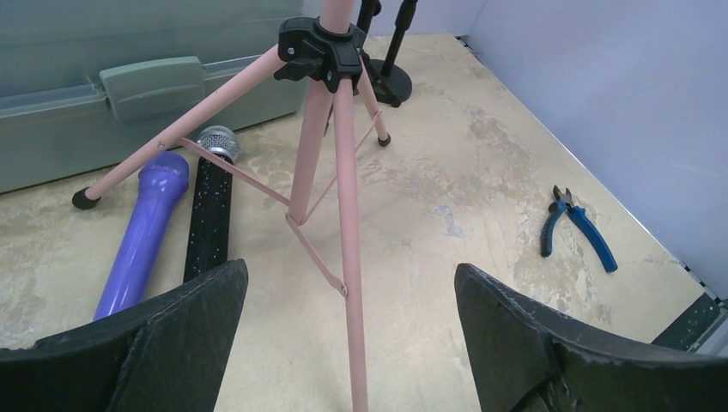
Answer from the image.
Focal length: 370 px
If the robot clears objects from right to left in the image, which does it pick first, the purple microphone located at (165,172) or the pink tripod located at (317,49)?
The pink tripod
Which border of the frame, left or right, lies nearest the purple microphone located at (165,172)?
Left
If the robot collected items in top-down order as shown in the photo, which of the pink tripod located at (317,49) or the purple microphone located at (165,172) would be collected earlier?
The pink tripod
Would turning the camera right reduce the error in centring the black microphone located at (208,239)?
No
